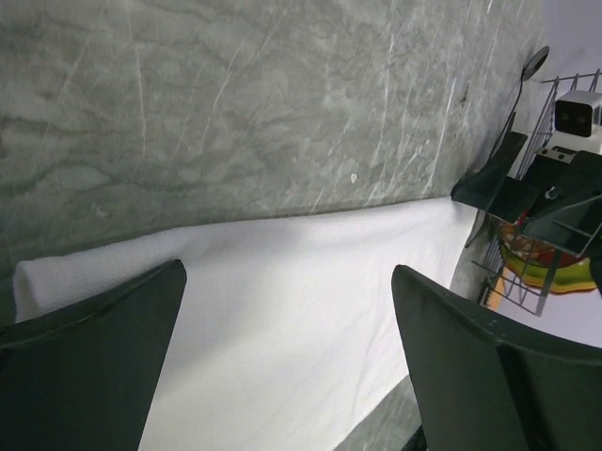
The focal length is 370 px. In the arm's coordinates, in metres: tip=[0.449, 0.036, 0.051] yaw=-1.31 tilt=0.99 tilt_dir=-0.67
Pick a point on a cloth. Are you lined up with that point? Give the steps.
Cloth: at (285, 352)
Going straight down, the gripper lands at: (226, 247)
Offset right in the picture ≈ 0.045 m
Offset up in the picture ≈ -0.091 m
Picture right, in the arm's axes = (cos(yaw), sin(yaw)) = (cos(-1.31), sin(-1.31)) = (0.258, -0.966)
Picture up, in the arm's axes = (-sin(yaw), cos(yaw)) = (0.966, 0.258)
Move = offset right × picture right + offset up × picture up = 0.045 × (0.258, -0.966) + (-0.091) × (0.966, 0.258) = (-0.076, -0.067) m
Goal = tip + move = (0.449, 0.036) + (-0.076, -0.067) = (0.373, -0.031) m
Length of the move = √((-0.076)² + (-0.067)²) = 0.101 m
Lined up (within 0.02 m)? 0.101 ≥ 0.02, so no
